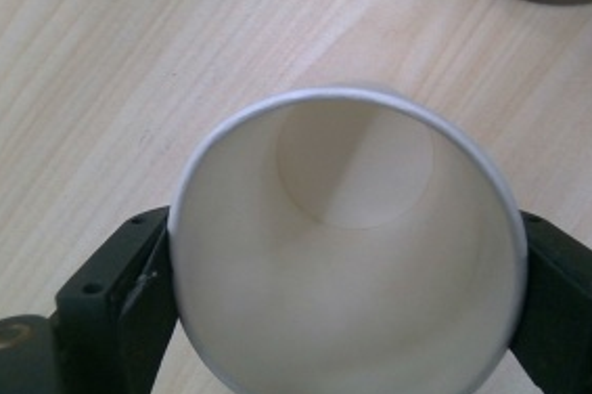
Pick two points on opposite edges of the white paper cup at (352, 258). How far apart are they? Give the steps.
Actual size ≈ 6.4 cm
Opposite edges: (172, 258), (524, 258)
Size in the image = 524 - 172 = 352 px
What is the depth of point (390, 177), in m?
0.14
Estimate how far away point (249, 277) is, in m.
0.11
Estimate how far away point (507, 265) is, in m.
0.08
